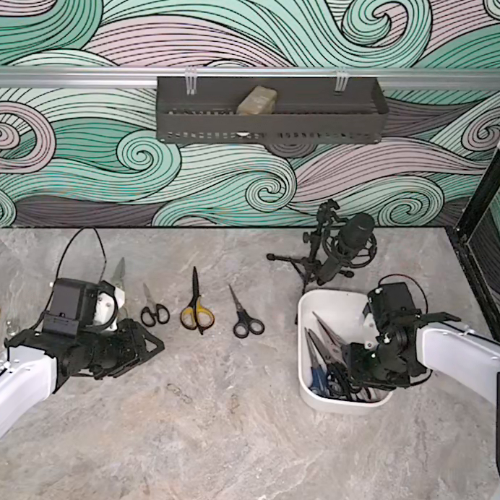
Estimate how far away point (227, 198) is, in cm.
121.8
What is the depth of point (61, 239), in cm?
121.9
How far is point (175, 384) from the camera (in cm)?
97.9
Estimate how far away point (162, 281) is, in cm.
113.9
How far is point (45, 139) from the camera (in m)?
1.103
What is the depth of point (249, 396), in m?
0.968
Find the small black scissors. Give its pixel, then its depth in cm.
(151, 313), 108.7 cm
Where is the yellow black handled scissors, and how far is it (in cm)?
(196, 313), 107.0 cm
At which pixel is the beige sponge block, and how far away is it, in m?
(259, 100), 0.927 m
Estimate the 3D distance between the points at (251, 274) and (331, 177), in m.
0.285
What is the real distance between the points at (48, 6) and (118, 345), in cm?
58.9
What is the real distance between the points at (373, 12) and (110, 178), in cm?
61.5
